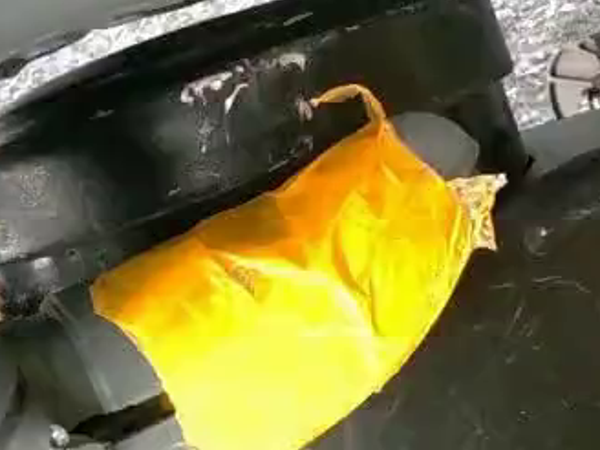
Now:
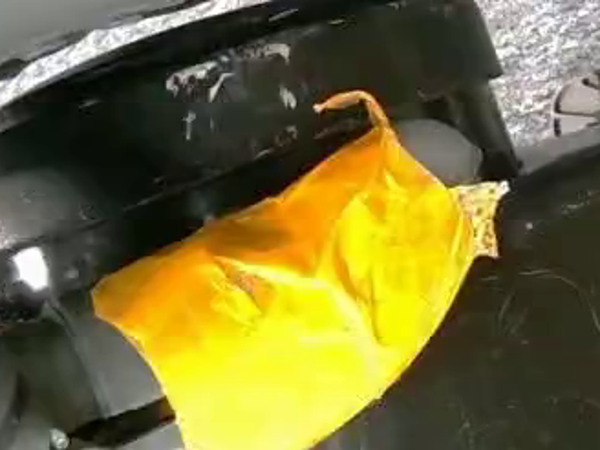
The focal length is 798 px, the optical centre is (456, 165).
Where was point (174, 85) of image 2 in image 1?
[189, 96]
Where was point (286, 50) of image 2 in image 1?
[302, 59]
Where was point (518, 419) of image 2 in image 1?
[529, 423]
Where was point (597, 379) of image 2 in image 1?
out of view
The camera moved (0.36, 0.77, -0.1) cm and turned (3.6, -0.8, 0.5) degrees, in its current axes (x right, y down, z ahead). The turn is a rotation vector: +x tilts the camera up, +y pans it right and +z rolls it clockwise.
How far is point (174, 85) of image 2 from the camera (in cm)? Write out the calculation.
Match in image 1: (189, 96)
Lens distortion: small
Corrected for the turn = (189, 96) rotated by (-3.6, 0.8, -0.5) degrees = (202, 149)
Shift in y = 149 - 85 = 64 px
Pixels from centre = 149 - 165 = -16 px
Depth = (focal length · move down - pixels from centre · move ahead) / shift = (798 · 0.77 - (-16) · (-0.1)) / 64 = (614.46 - 1.6) / 64 = 612.86 / 64 = 9.6 cm
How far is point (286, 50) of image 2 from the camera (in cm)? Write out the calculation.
Match in image 1: (302, 59)
Lens distortion: small
Corrected for the turn = (302, 59) rotated by (-3.6, 0.8, -0.5) degrees = (314, 111)
Shift in y = 111 - 50 = 61 px
Pixels from centre = 111 - 165 = -54 px
Depth = (focal length · move down - pixels from centre · move ahead) / shift = (798 · 0.77 - (-54) · (-0.1)) / 61 = (614.46 - 5.4) / 61 = 609.06 / 61 = 10.0 cm
